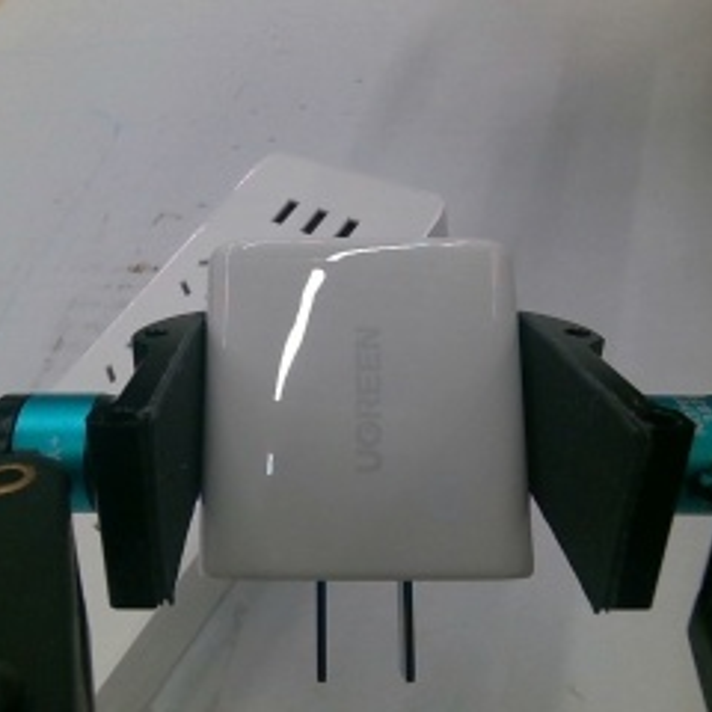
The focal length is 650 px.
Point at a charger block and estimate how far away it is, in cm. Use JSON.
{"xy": [366, 467], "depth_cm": 8.0}
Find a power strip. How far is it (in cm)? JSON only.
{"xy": [295, 200], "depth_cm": 25.3}
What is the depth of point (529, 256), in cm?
25.0
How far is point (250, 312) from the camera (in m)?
0.09
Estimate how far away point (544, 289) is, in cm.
24.0
